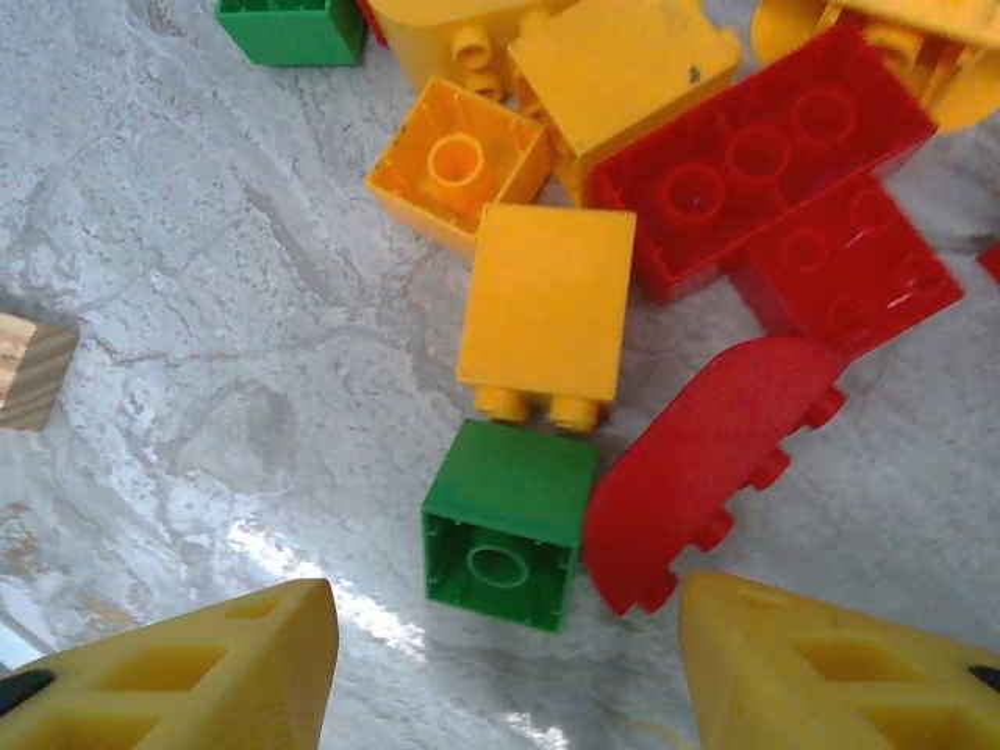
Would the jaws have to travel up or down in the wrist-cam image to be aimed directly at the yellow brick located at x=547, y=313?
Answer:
Up.
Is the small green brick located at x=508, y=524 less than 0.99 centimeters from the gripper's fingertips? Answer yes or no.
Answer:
No.
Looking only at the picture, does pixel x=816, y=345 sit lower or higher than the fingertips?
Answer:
Higher.
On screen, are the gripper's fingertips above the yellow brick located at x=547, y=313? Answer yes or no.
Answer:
No.
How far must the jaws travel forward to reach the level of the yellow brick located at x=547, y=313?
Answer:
4.6 centimeters.
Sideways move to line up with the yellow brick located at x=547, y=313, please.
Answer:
Right 0.8 centimeters.
